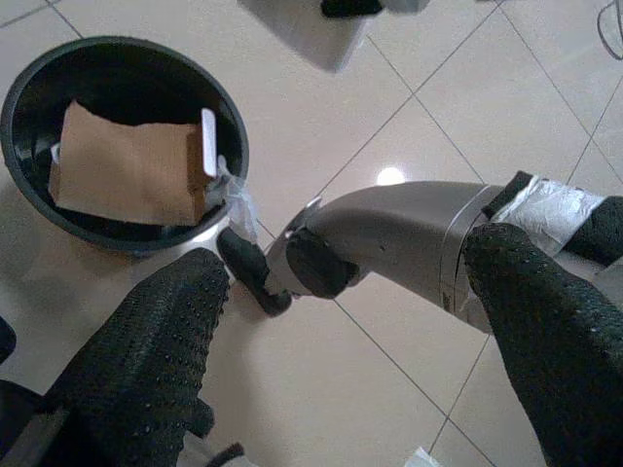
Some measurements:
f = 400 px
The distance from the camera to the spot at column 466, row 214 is 9.3 inches.
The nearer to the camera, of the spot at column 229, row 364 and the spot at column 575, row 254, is the spot at column 575, row 254.
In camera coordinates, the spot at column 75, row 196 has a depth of 17.0 inches.
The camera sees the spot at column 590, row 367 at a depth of 2.4 inches.
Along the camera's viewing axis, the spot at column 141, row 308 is 2.8 inches out.
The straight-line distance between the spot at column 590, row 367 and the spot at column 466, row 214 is 7.3 inches.
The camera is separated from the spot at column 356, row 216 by 12.3 inches.
